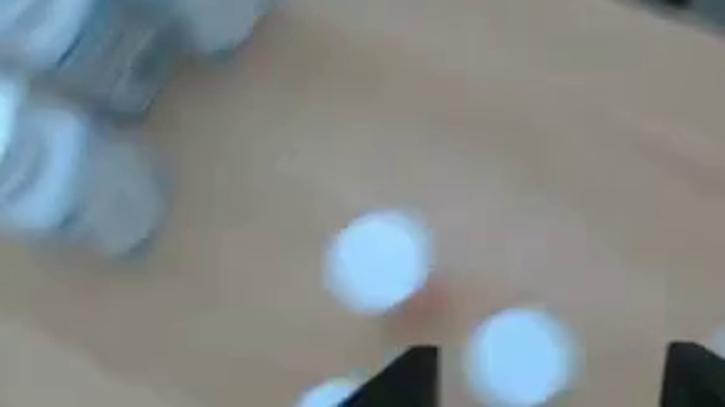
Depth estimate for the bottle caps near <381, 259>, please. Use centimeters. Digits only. 28.0
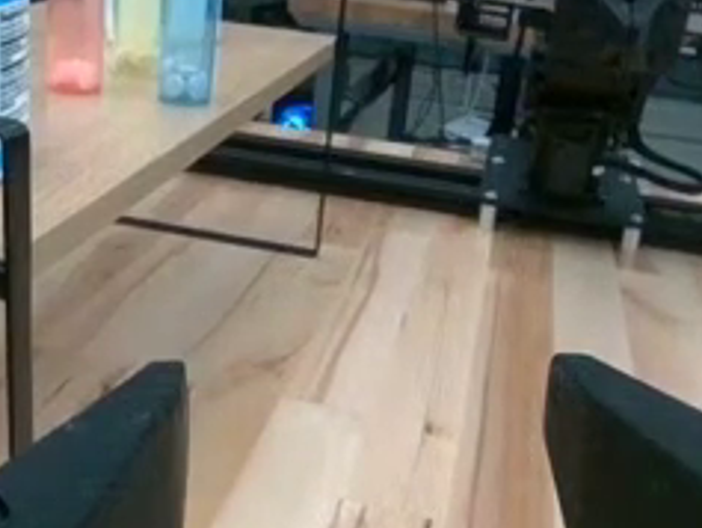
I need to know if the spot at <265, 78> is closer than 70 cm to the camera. Yes
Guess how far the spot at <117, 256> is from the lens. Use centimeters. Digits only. 61.0
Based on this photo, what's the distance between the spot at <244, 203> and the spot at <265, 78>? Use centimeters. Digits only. 27.6
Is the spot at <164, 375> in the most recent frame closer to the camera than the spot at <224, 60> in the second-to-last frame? Yes
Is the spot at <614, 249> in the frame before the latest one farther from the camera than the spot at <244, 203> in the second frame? No
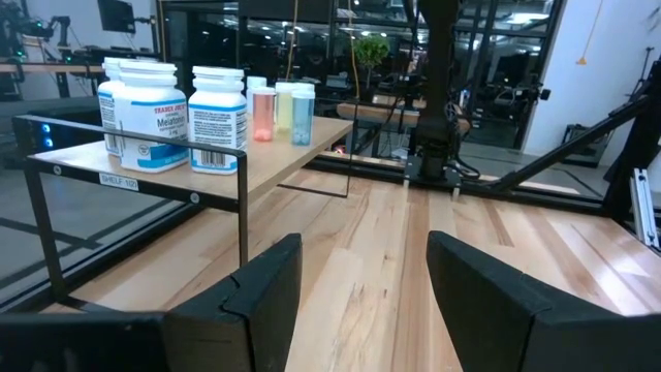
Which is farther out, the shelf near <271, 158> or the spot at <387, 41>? spot at <387, 41>
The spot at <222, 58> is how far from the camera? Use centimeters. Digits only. 315.6
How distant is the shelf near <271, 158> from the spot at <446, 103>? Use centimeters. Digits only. 45.5
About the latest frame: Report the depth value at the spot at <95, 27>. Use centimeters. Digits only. 301.9
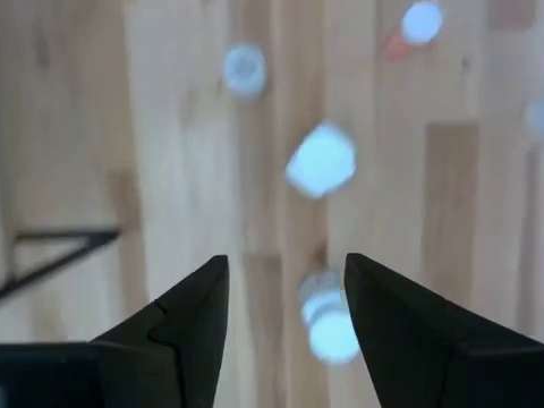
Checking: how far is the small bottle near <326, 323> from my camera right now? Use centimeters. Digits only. 27.2
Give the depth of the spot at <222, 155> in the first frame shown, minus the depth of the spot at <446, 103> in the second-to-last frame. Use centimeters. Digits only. -20.4
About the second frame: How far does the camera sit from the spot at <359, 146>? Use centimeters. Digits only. 87.0
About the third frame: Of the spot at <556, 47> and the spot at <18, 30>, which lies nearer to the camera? spot at <18, 30>
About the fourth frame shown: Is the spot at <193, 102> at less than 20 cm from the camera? No
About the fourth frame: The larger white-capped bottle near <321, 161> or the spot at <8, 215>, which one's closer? larger white-capped bottle near <321, 161>
